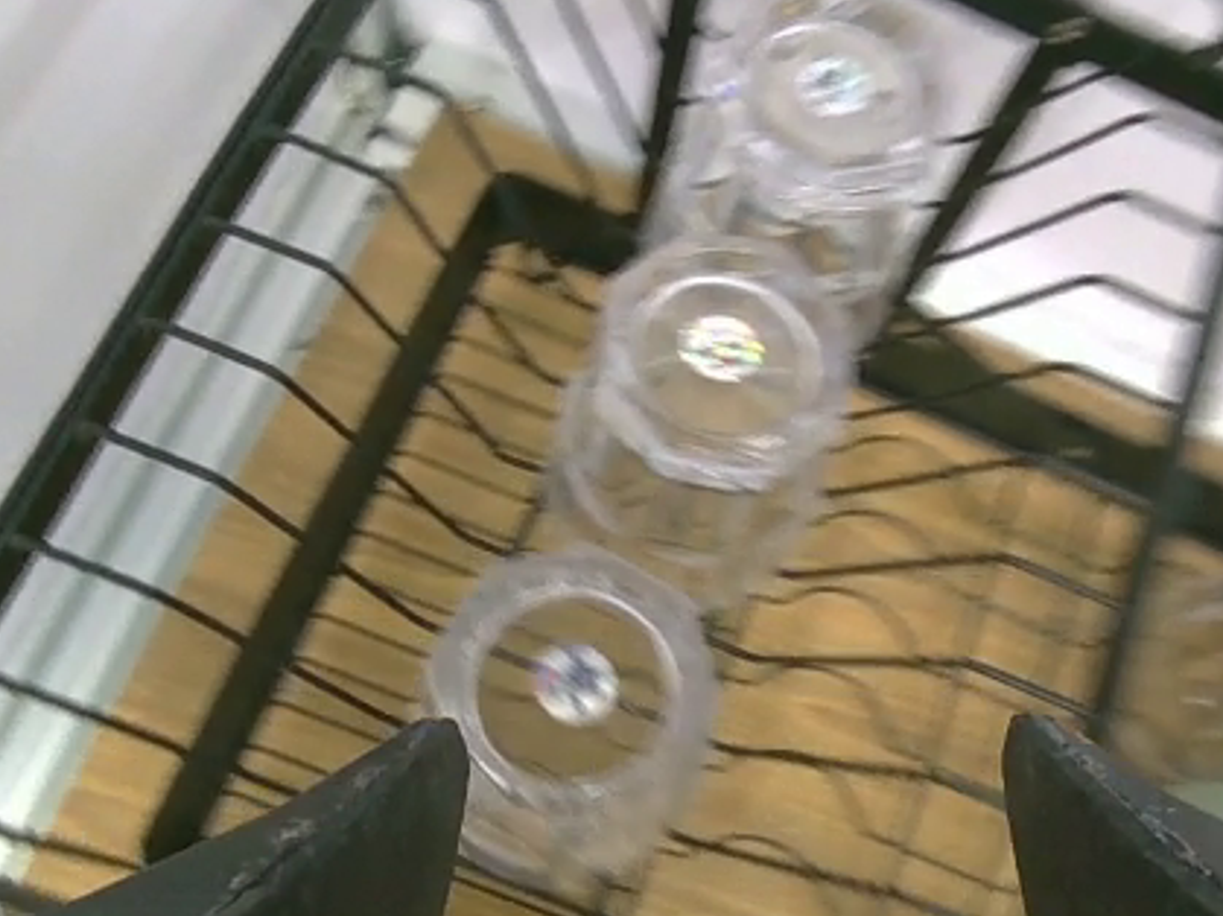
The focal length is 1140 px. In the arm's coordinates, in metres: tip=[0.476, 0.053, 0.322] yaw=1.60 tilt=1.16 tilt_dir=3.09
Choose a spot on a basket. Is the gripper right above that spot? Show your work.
Basket: at (290, 453)
Where the gripper would land: (680, 791)
Offset right in the image: about -0.131 m
Offset up in the image: about 0.163 m
Image right, in the arm's axes = (cos(yaw), sin(yaw)) = (cos(1.60), sin(1.60)) = (-0.029, 1.000)
Image up, in the arm's axes = (-sin(yaw), cos(yaw)) = (-1.000, -0.029)
Move = offset right * image right + offset up * image up = -0.131 * (-0.029, 1.000) + 0.163 * (-1.000, -0.029) = (-0.159, -0.136) m
New position = tip + move = (0.476, 0.053) + (-0.159, -0.136) = (0.317, -0.083) m
Length of the move = sqrt((-0.159)^2 + (-0.136)^2) = 0.209 m
Lined up (within 0.02 m)? 0.209 >= 0.02, so no
